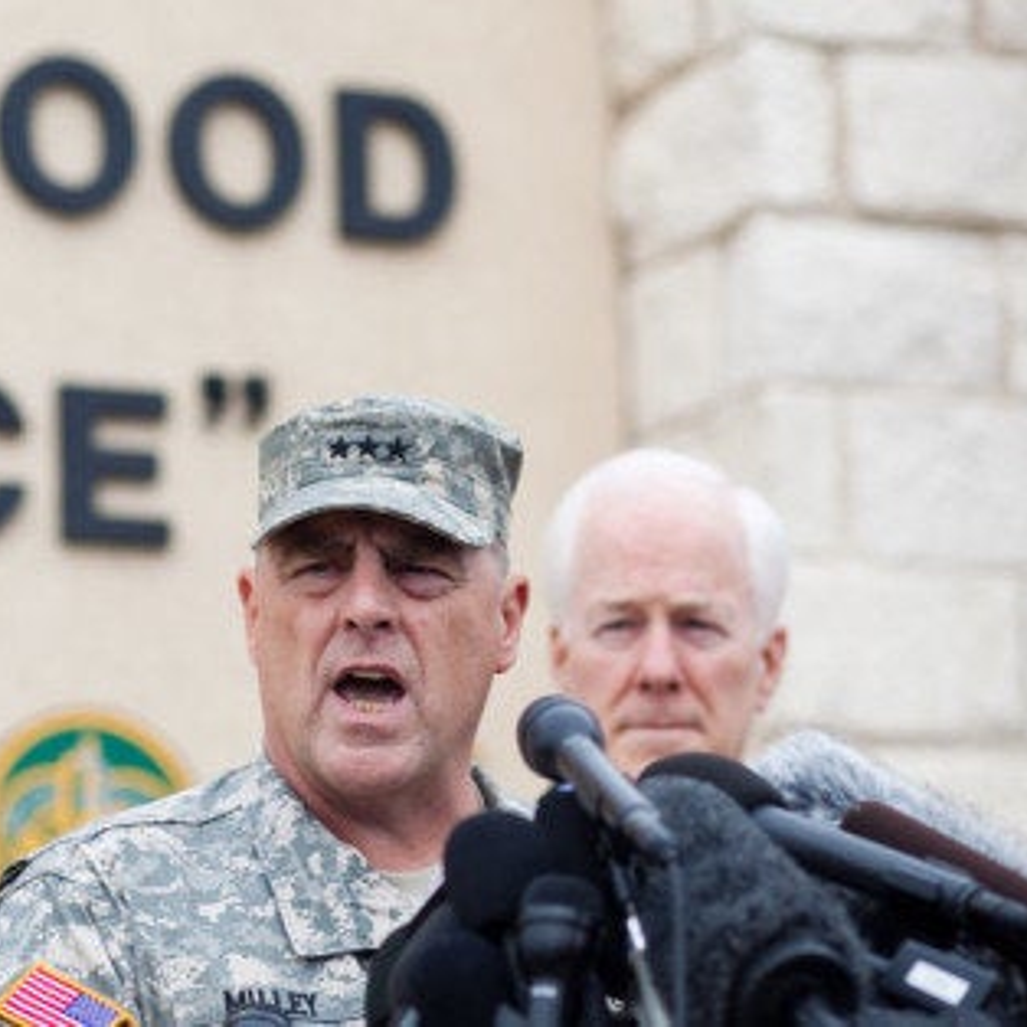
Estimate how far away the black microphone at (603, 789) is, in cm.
688.7
